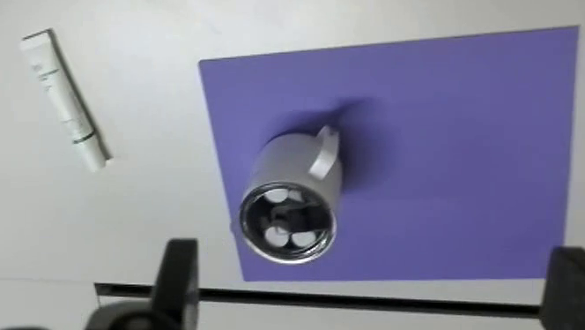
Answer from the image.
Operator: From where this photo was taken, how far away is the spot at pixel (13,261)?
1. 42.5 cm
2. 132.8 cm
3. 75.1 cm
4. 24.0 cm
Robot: 3. 75.1 cm
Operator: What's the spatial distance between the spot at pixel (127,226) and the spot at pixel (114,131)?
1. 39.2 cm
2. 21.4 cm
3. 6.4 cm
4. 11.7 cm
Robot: 4. 11.7 cm
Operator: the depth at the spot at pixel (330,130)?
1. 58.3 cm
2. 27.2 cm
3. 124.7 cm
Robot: 1. 58.3 cm
